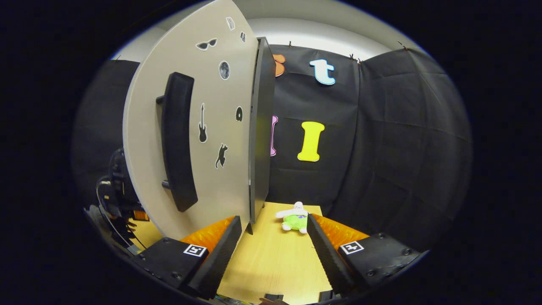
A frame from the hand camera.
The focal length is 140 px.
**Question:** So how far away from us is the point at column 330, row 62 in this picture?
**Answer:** about 73.1 cm

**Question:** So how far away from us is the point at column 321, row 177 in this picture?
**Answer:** about 93.7 cm

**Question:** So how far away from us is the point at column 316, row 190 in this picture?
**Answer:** about 96.4 cm

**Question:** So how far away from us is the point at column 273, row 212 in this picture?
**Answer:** about 71.0 cm

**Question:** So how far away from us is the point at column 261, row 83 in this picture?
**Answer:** about 37.4 cm

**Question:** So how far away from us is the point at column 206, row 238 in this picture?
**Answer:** about 8.6 cm

